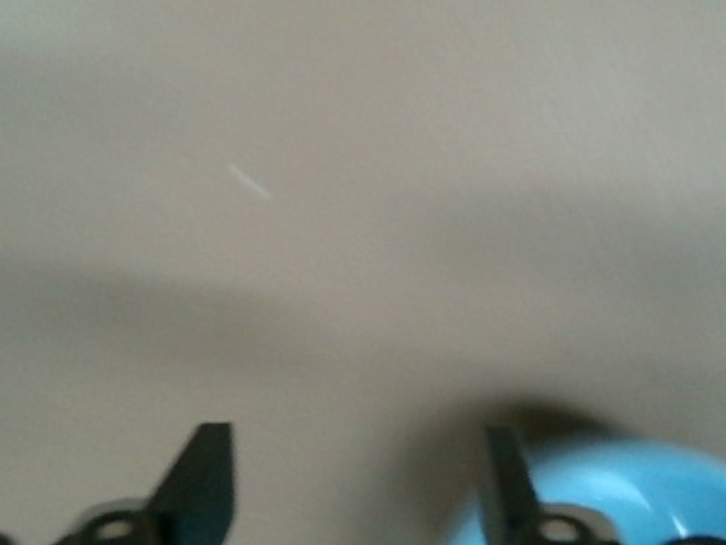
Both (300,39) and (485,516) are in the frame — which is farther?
(300,39)

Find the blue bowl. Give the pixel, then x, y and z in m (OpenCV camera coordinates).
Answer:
(684, 501), at (0.113, 0.080, 0.263)

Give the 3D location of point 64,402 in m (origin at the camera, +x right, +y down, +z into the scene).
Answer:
(-0.103, 0.044, 0.267)

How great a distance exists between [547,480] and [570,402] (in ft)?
0.105

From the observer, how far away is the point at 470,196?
25.7 cm

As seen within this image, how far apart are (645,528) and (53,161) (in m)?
0.241

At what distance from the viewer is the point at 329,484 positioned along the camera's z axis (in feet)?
0.915

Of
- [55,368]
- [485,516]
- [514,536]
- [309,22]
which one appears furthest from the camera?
[55,368]

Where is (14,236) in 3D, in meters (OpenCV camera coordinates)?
(-0.116, -0.012, 0.254)

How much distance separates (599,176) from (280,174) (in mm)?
111

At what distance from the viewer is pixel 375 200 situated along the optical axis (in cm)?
25.6

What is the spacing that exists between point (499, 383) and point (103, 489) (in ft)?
0.477

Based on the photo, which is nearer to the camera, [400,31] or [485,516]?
[485,516]

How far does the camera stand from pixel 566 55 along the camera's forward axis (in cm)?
24.8

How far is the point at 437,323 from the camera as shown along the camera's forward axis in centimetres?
26.7

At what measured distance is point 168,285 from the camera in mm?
260

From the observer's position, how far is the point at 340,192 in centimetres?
25.5

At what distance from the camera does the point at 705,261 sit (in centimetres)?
26.7
